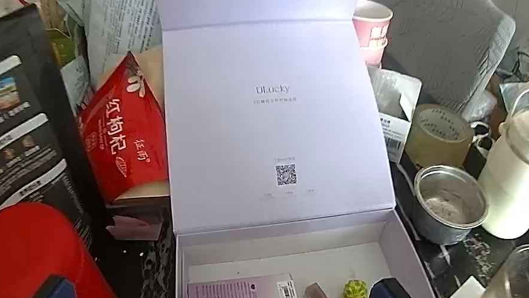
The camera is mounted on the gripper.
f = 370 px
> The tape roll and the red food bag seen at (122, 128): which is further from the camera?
The tape roll
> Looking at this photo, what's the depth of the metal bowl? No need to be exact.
Around 15 inches
